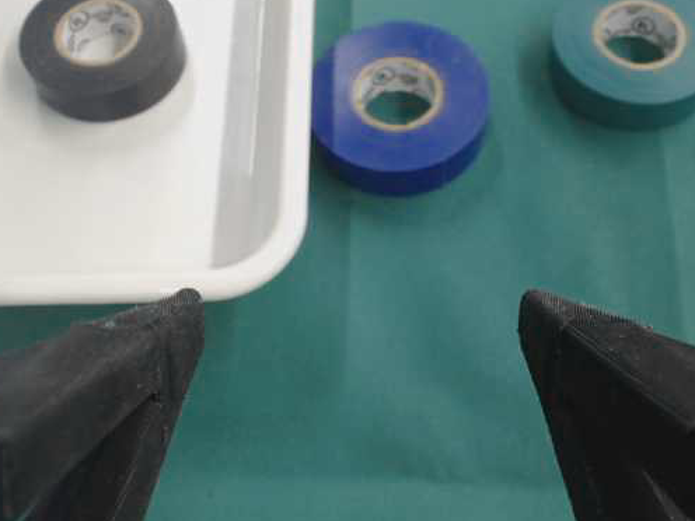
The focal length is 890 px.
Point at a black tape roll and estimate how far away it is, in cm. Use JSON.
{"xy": [101, 42], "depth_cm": 39.3}
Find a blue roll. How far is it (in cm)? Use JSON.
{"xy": [387, 158], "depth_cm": 34.3}
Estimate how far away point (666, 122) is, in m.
0.36
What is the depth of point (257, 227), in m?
0.34
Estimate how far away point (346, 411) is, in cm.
31.6
